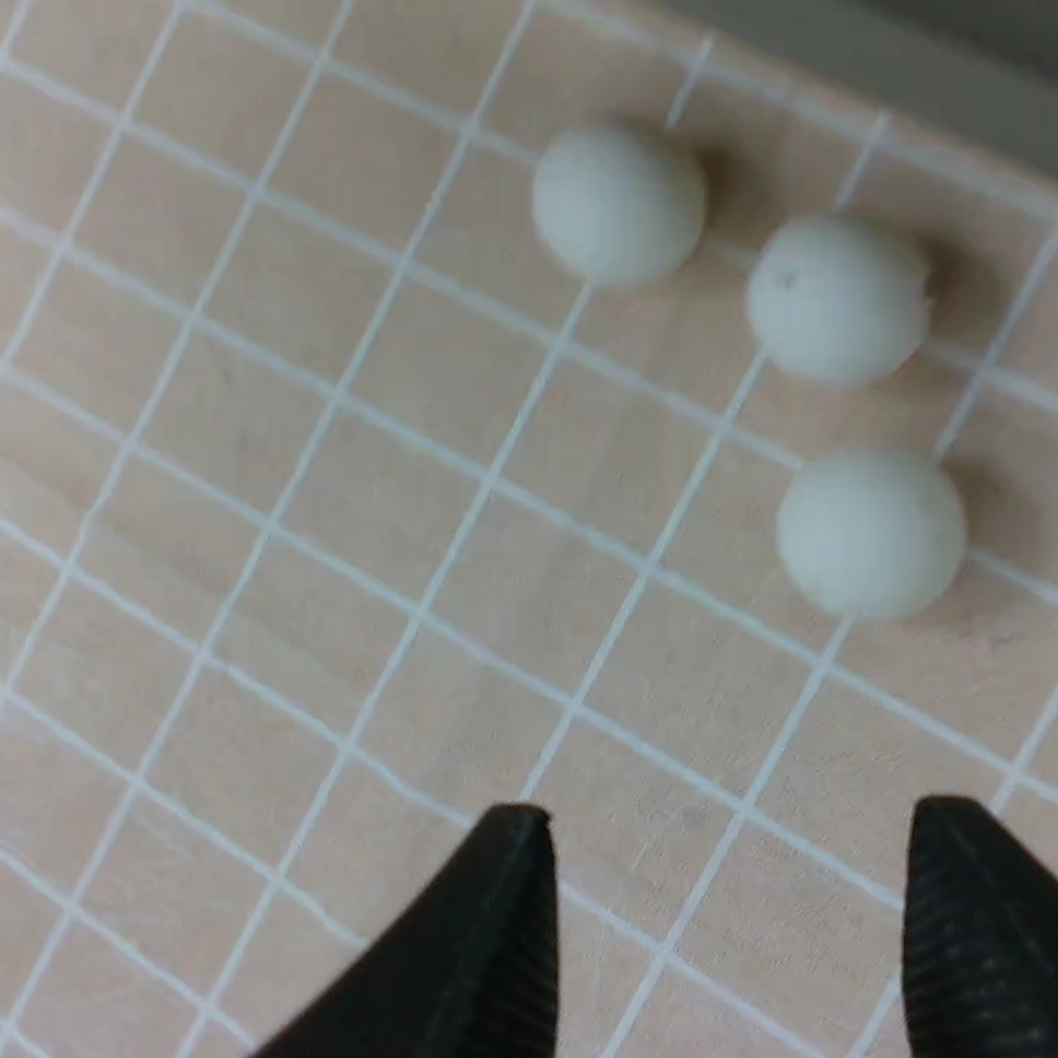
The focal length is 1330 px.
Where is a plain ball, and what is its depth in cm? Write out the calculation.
Position in the image: (870, 519)
Endpoints: (778, 534), (966, 534)
Apparent size = 966 − 778 = 188 px
Physical size ≈ 3.9 cm
Depth = focal length × physical size / apparent size = 1330 × 3.9 / 188 = 27.6 cm
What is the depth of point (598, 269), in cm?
30.0
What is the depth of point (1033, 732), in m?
0.294
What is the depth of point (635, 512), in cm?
32.2
